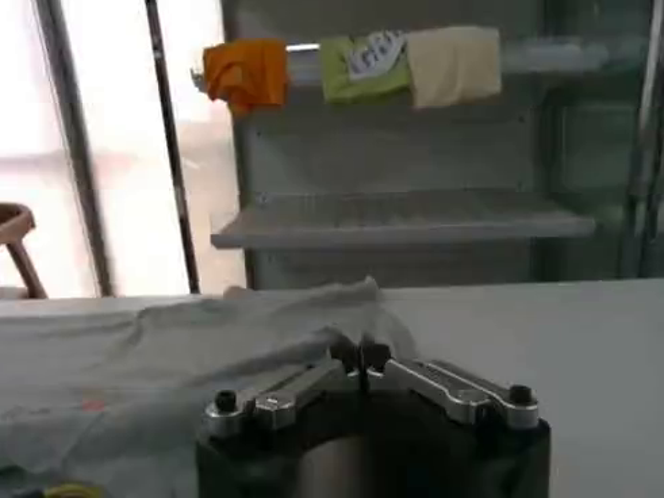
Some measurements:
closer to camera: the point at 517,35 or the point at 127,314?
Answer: The point at 127,314
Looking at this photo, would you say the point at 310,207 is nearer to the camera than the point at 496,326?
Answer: No
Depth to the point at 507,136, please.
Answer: ~1.31 meters
